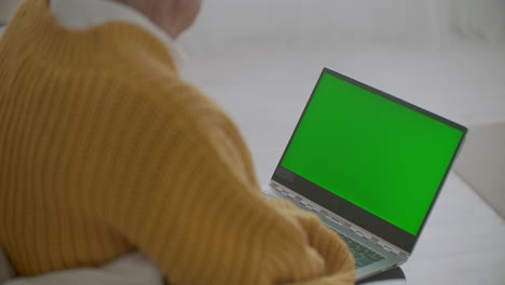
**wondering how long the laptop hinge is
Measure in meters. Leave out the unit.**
0.27

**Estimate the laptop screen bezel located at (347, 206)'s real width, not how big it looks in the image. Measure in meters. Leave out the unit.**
0.28

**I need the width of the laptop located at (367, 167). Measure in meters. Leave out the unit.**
0.36

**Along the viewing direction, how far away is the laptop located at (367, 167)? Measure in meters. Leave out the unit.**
1.63

